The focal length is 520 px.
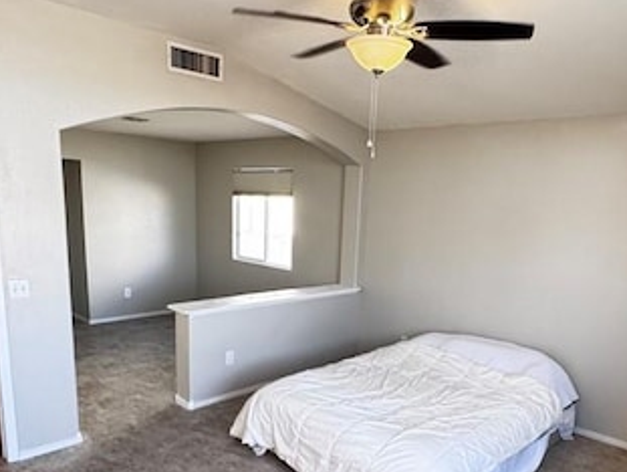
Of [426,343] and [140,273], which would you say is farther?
[140,273]

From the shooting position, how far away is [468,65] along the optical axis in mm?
3398

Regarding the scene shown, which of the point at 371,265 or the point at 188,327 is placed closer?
the point at 188,327

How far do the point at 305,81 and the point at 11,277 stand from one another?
2478mm

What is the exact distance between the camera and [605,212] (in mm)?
3587

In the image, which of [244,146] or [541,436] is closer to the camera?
[541,436]

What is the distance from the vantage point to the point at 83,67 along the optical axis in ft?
10.8

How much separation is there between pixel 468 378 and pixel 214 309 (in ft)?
6.49

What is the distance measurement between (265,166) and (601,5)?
170 inches

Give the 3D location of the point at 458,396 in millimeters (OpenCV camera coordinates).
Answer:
(942, 1046, 3201)

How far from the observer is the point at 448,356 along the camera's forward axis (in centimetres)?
382

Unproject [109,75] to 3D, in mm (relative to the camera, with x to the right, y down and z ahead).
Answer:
(-1214, -927, 3387)

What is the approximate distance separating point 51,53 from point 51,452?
2.39 m

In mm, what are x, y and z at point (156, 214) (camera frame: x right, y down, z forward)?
(-2022, -211, 7003)

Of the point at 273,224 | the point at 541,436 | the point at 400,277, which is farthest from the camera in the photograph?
the point at 273,224

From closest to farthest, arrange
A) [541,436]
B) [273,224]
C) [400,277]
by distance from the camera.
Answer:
[541,436] < [400,277] < [273,224]

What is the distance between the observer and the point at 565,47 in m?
2.94

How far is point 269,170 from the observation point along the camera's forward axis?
20.7 ft

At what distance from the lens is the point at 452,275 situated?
4424 millimetres

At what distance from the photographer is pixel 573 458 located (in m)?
3.30

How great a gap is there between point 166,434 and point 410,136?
3.18m

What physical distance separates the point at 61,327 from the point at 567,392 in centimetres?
343

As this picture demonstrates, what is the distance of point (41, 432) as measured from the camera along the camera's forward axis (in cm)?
323
